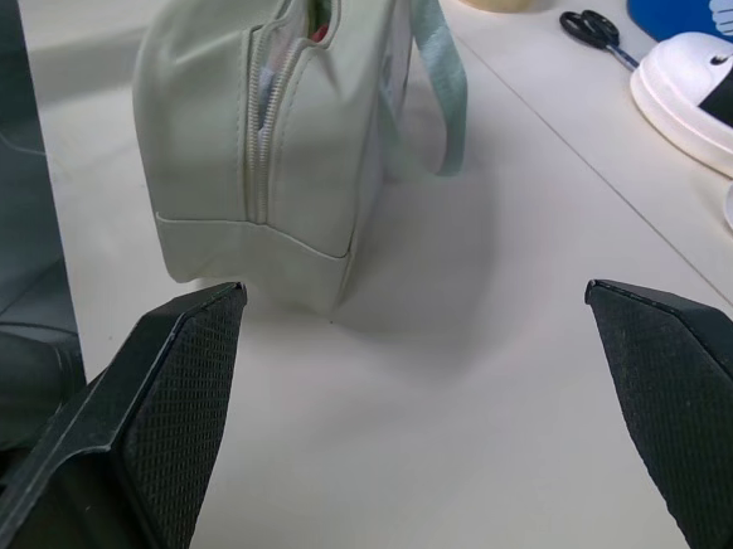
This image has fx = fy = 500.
depth of point (205,424)
Tell me briefly.
Relative to the camera, point (205,424) sits at a depth of 3.1 inches.
which is nearer, point (462,301) or point (707,392)
Tell me briefly.
Looking at point (462,301) and point (707,392), the camera sits closer to point (707,392).
i need the depth for point (684,528)
Tell me briefly.
In this image, the depth of point (684,528) is roughly 2.8 inches.
checking depth order, point (189,58) or point (52,163) nearer the camera? Tell me briefly.
Of point (189,58) and point (52,163), the lower depth value goes to point (189,58).
